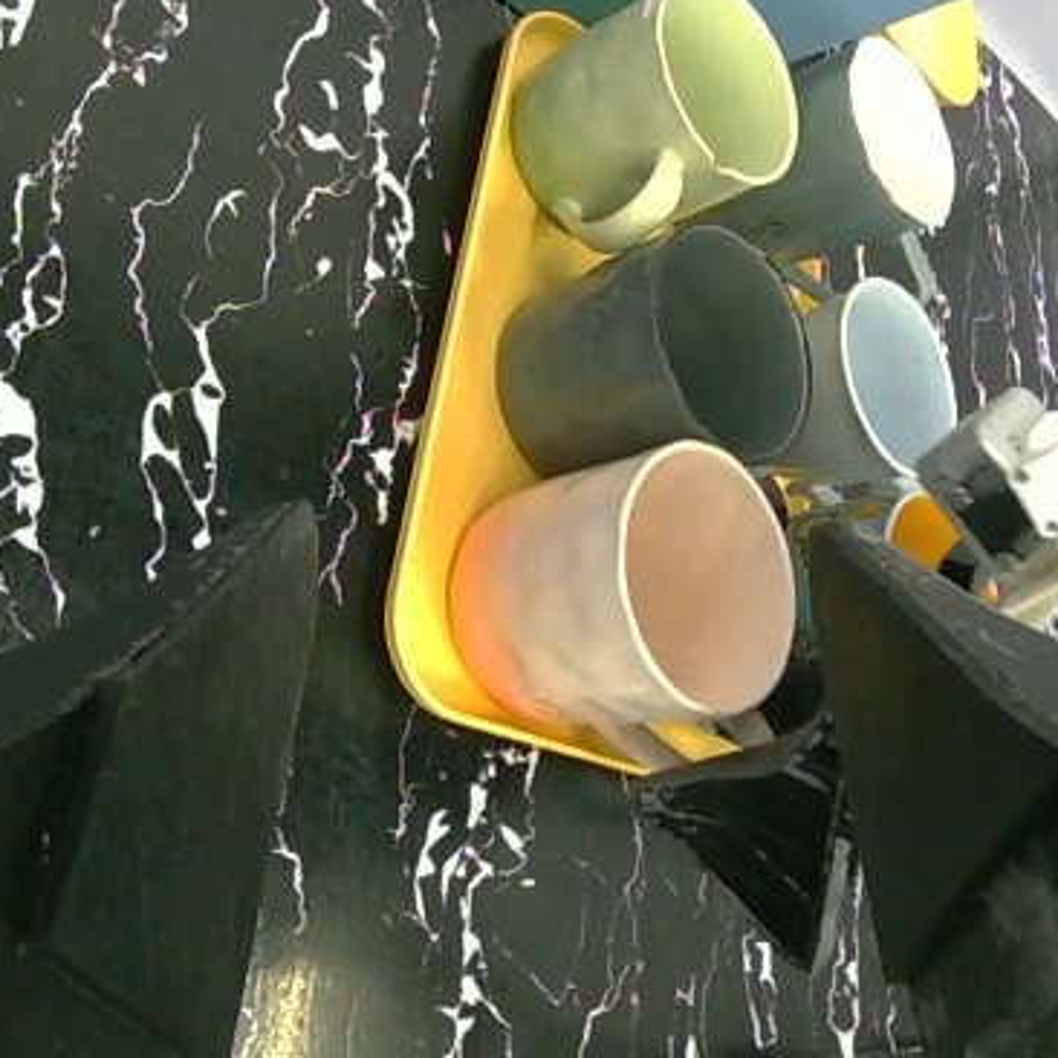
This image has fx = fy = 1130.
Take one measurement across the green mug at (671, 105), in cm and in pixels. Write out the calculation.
Actual span ≈ 11.6 cm
Endpoints: (528, 178), (778, 52)
Apparent span = √((778 − 528)² + (178 − 52)²) = 280 px
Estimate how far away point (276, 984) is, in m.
0.320
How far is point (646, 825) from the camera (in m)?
0.437
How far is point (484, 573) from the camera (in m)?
0.378
